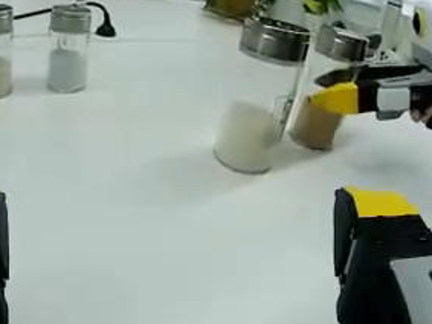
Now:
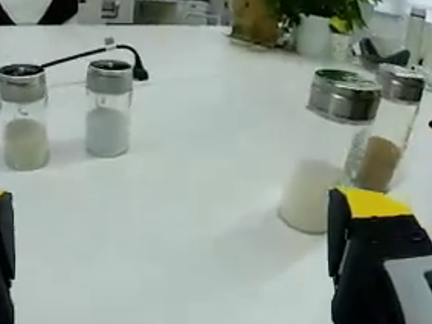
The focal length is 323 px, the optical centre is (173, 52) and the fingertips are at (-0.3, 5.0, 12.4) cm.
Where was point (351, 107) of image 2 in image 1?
[279, 47]
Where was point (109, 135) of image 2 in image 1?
[68, 72]
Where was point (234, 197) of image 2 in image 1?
[175, 134]
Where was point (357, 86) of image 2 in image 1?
[290, 30]
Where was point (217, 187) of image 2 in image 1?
[161, 124]
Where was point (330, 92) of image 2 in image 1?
[260, 32]
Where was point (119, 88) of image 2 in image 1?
[78, 29]
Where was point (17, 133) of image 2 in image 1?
out of view
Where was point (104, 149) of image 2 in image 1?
[62, 85]
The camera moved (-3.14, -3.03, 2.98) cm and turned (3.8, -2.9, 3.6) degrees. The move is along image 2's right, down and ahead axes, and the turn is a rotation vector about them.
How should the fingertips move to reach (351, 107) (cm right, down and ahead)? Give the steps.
In image 1: (279, 47)
Lens distortion: too large to triangulate
Depth by eye: about 18.7 cm
Right of the camera: about 11.7 cm
Down from the camera: about 3.6 cm
From the fingertips = (right, down, depth) - fingertips = (11.7, 3.6, 18.7) - (-0.3, 5.0, 12.4) = (12.0, -1.4, 6.3) cm
Between the fingers? no
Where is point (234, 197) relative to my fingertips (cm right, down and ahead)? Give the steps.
In image 1: (175, 134)
Lens distortion: too large to triangulate
Depth by eye: about 25.5 cm
Right of the camera: about 5.2 cm
Down from the camera: about 12.5 cm
From the fingertips = (right, down, depth) - fingertips = (5.2, 12.5, 25.5) - (-0.3, 5.0, 12.4) = (5.5, 7.5, 13.1) cm
Between the fingers? no
